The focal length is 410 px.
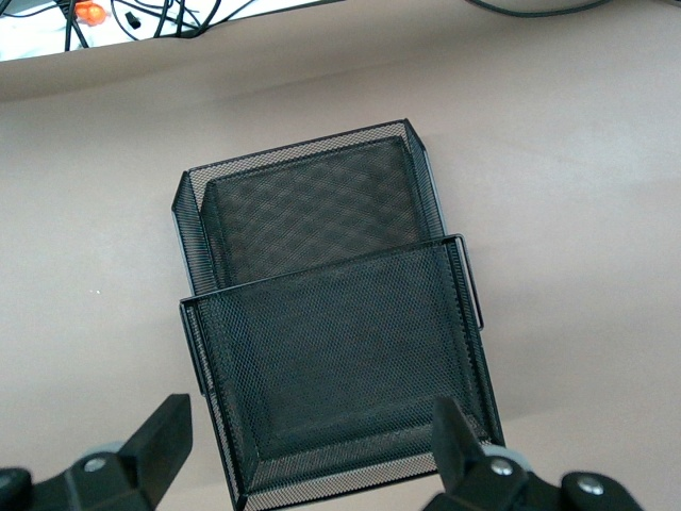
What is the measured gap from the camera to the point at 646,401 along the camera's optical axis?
0.51 meters

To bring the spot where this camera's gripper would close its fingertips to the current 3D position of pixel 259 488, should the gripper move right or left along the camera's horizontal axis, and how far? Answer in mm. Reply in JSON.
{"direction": "left", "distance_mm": 68}

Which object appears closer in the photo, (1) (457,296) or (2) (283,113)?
(1) (457,296)

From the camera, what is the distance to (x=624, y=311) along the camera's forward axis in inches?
19.96

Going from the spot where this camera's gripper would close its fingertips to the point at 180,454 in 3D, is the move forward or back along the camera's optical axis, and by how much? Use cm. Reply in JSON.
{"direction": "back", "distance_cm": 2.4}

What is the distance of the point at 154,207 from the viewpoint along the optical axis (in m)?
0.51

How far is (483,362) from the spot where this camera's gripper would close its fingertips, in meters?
0.25

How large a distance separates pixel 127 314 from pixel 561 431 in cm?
56.0

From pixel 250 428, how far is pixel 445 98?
0.45 meters

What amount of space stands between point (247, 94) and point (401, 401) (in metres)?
0.42

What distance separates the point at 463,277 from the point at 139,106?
1.439 feet

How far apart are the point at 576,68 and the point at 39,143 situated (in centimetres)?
67.5

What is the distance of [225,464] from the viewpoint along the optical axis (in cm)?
36.8

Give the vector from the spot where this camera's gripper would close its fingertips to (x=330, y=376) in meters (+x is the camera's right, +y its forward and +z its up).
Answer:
(-0.004, 0.326, -0.082)

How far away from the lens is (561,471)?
50.8 cm

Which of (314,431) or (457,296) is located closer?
(457,296)

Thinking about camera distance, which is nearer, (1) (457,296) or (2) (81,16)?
(1) (457,296)

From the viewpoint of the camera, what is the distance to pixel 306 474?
1.285ft

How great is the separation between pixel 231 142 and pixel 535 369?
47.2 centimetres

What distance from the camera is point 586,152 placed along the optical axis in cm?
50.7

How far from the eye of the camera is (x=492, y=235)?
508 millimetres

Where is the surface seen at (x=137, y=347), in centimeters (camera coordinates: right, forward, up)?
(-25.6, 51.1, -11.3)

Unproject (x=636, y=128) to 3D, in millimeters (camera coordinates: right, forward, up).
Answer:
(365, 506, 160)

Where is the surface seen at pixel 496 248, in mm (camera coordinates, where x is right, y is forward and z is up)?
(189, 508, 11)

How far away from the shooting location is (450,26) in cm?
50.7
